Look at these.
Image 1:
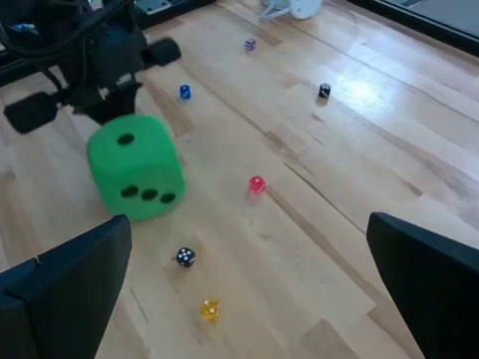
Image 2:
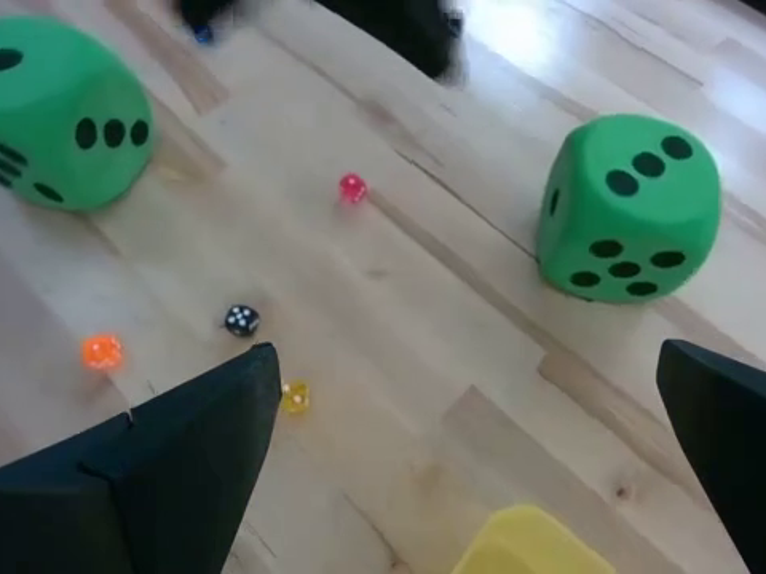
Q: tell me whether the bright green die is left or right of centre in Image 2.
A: Right
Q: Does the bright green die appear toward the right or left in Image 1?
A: Left
